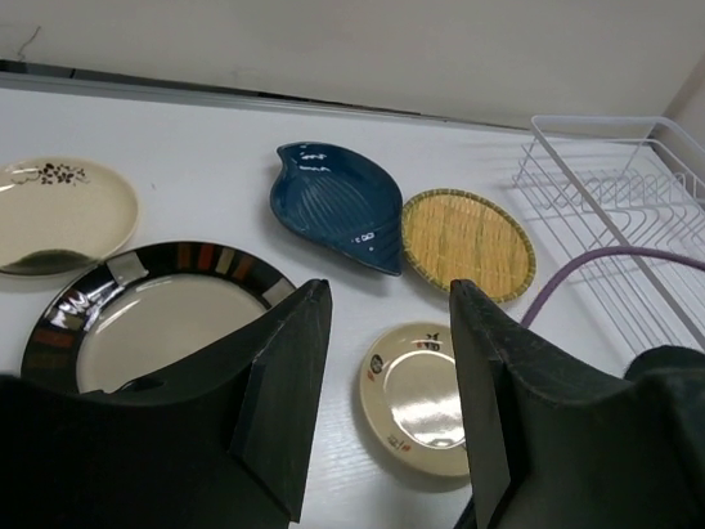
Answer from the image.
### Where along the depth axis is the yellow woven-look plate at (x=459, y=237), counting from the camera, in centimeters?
63.2

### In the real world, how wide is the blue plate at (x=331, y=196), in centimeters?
15.1

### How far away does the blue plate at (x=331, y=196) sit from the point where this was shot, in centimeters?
59.6

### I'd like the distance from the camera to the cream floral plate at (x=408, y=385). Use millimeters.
477

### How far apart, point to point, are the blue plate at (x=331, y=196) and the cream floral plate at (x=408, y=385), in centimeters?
24.1

